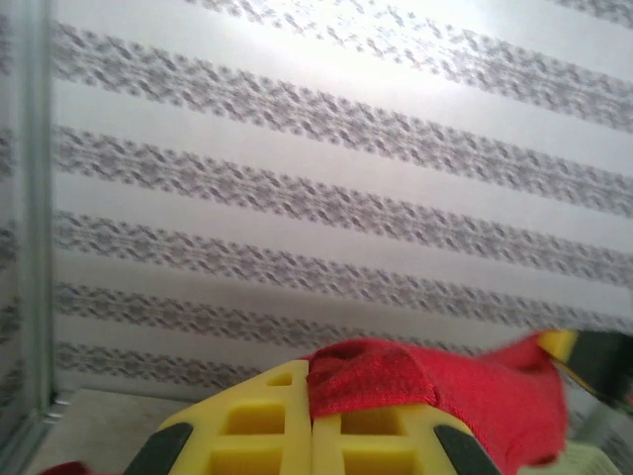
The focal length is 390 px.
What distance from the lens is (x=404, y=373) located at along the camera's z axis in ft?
0.25

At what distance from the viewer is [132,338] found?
2.380 feet

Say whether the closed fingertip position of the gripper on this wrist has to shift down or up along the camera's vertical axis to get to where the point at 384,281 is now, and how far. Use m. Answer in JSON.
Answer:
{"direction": "down", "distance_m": 0.041}

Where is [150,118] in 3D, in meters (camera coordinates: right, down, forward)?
(-0.231, -0.178, 0.563)

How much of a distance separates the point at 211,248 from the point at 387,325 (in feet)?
1.20

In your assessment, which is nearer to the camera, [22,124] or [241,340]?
[22,124]

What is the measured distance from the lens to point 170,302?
27.52 inches

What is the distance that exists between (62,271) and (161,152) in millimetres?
278

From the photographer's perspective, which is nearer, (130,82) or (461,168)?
(130,82)

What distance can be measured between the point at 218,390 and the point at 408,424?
0.81 metres

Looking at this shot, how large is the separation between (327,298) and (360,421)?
0.66 meters

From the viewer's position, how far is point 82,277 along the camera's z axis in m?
0.66

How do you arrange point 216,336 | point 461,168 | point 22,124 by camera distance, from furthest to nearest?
1. point 216,336
2. point 461,168
3. point 22,124

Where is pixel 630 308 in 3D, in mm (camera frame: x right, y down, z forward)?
(655, 138, 786)

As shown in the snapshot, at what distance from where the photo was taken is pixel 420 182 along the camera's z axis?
642 millimetres

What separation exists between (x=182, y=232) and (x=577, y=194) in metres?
0.68

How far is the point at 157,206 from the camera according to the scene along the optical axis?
0.62 metres

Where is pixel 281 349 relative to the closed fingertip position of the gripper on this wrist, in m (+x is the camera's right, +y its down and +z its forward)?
(-0.057, 0.180, 0.672)

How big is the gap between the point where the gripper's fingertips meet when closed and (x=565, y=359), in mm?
376

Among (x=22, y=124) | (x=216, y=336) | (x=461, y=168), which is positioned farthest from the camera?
(x=216, y=336)

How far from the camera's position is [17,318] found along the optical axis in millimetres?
624

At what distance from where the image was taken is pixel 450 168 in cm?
63.6

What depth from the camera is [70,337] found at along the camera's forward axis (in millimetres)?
713

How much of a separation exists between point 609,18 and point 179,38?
61.5 cm

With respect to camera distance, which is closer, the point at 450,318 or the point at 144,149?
the point at 144,149

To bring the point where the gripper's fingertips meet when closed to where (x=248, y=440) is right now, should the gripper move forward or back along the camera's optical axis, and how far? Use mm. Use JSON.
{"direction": "back", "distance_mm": 33}

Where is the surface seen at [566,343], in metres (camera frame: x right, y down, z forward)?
(0.249, 0.100, 0.374)
